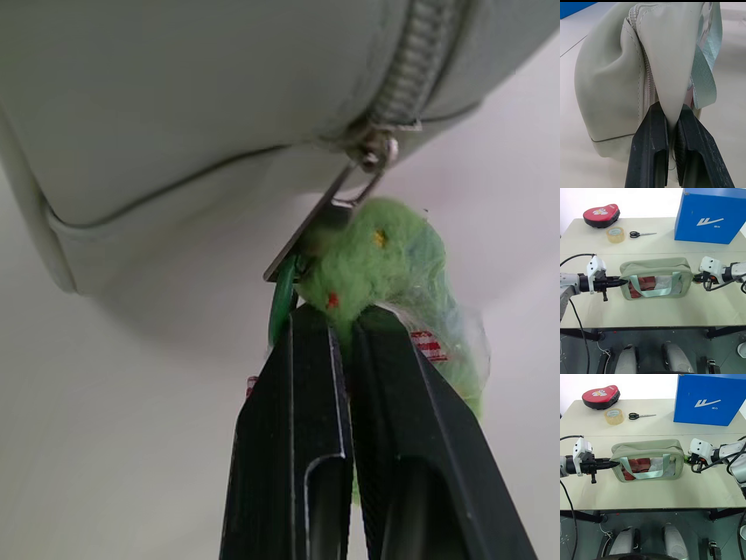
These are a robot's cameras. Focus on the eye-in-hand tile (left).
Query: please estimate depth for point 399,110
Result: Measured from the camera, point 399,110 is 7.3 centimeters away.
Query: How far is point 43,181 from where the picture was taken?
Result: From where the picture was taken, point 43,181 is about 8.6 centimeters away.
Query: I need to know which is nearer the camera, point 318,307 or point 384,403.
Result: Weighing point 318,307 against point 384,403 for camera distance, the nearer is point 384,403.
